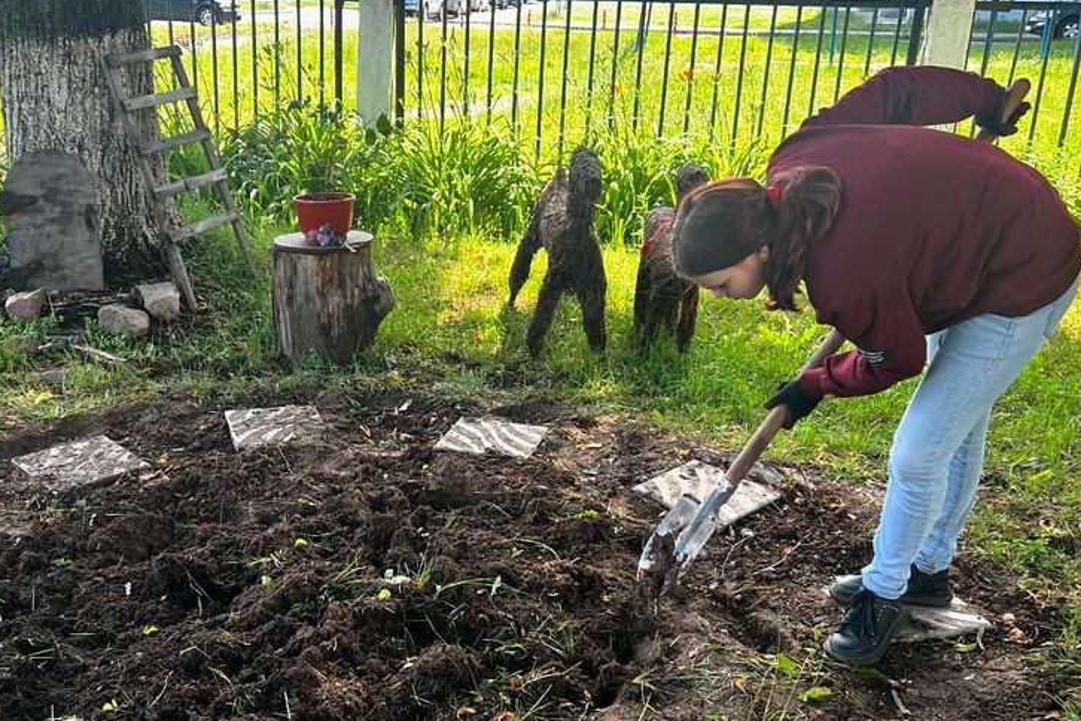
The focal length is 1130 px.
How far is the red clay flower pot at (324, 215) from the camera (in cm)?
523.0
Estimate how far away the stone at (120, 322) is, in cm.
556.2
